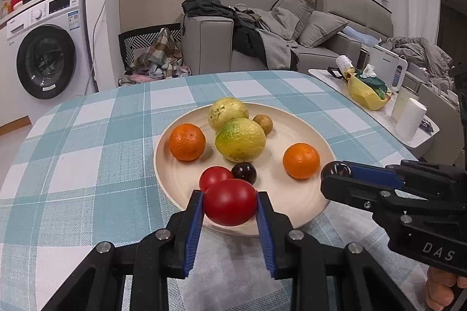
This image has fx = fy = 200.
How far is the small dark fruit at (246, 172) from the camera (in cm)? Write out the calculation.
Actual size: about 2.7 cm
Edge pixels: (233, 167), (256, 176)
Apparent size = sqrt((256 - 233)^2 + (176 - 167)^2) = 25 px
Depth = focal length * actual size / apparent size = 200 * 2.7 / 25 = 21.6 cm
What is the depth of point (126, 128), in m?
0.30
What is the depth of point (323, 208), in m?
0.17
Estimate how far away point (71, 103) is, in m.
0.37
